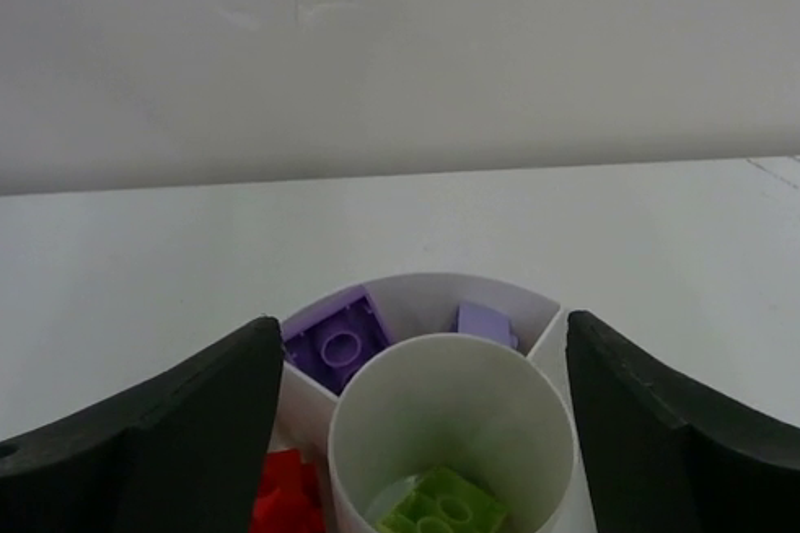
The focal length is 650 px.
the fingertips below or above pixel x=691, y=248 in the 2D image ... below
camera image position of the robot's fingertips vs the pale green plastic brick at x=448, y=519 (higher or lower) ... higher
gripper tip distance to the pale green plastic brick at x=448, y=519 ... 3.2 in
